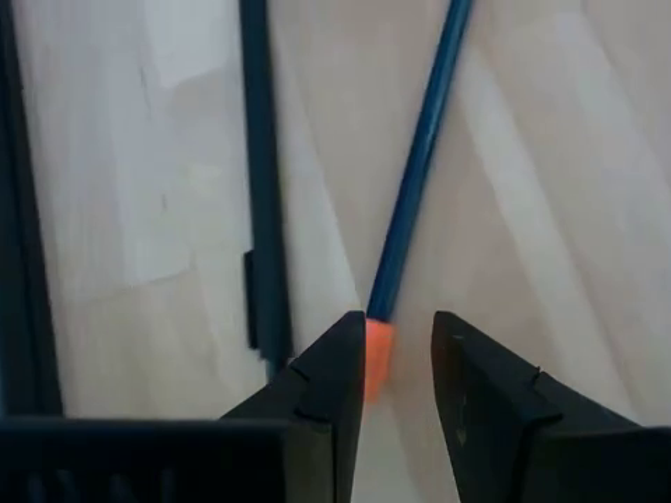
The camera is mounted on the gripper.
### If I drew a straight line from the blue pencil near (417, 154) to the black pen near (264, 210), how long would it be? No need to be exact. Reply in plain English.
roughly 50 millimetres

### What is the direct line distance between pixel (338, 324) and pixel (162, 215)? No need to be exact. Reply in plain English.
About 87 millimetres.

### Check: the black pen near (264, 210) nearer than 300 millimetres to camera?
yes

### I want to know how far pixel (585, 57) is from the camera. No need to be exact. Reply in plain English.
It's roughly 135 millimetres from the lens.

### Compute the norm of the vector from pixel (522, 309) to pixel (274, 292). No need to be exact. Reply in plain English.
I'd say 71 millimetres.

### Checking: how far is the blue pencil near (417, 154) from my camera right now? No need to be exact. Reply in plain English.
It's about 137 millimetres away.

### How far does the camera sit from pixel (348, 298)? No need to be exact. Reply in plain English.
Depth: 135 millimetres.

